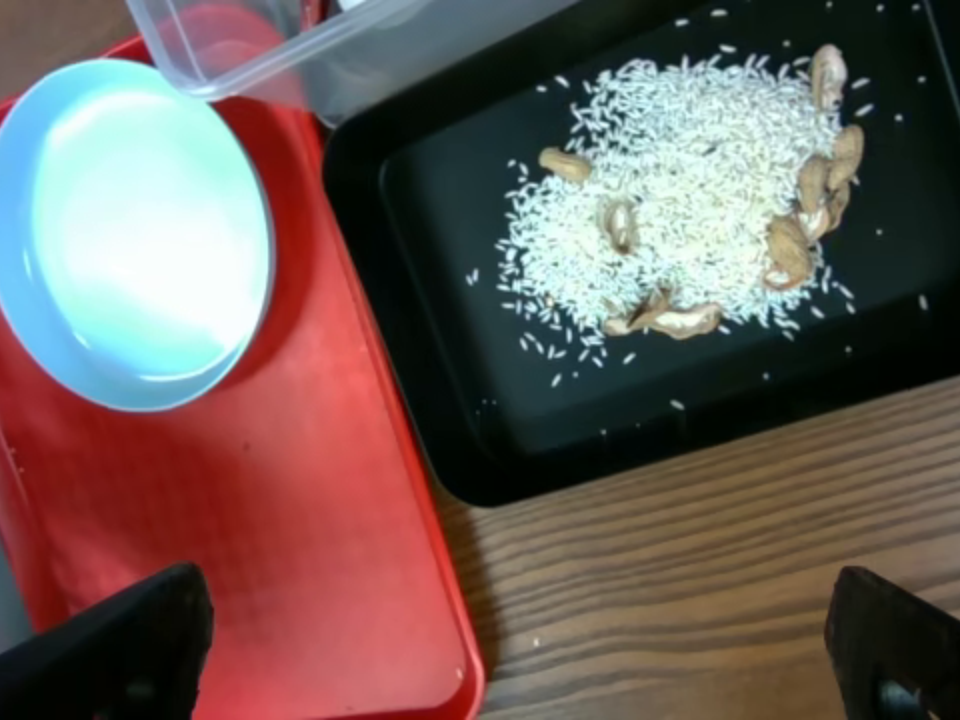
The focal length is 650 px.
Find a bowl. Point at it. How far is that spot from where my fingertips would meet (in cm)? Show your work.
Where the fingertips would meet: at (516, 597), depth ~ 9.5 cm
Bowl: at (127, 219), depth ~ 35.8 cm
Forward = object depth - fingertip depth = 35.8 - 9.5 = 26.3 cm
Right of the fingertips ~ -21.7 cm
Down from the fingertips ~ -11.3 cm
Total distance = sqrt(forward**2 + right**2 + down**2) = sqrt(26.3**2 + (-21.7)**2 + (-11.3)**2) = 35.9 cm
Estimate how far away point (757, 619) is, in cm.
31.8
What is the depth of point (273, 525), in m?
0.374
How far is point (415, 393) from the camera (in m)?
0.306
